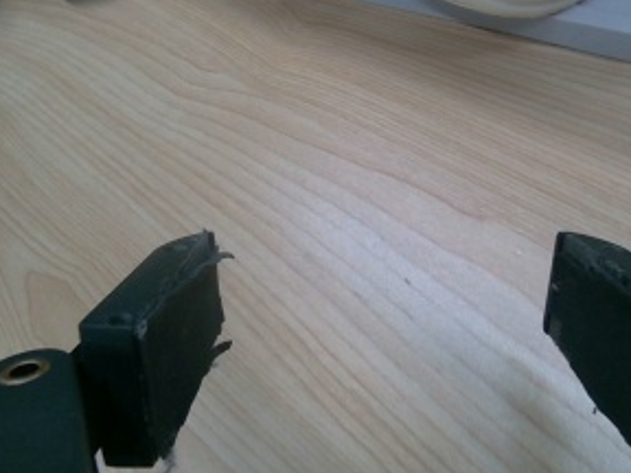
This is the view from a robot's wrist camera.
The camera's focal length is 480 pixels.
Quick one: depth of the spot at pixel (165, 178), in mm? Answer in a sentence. It's 220 mm away.
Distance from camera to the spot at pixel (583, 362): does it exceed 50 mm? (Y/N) Y
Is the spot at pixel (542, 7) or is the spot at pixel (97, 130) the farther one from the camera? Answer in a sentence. The spot at pixel (97, 130) is farther.
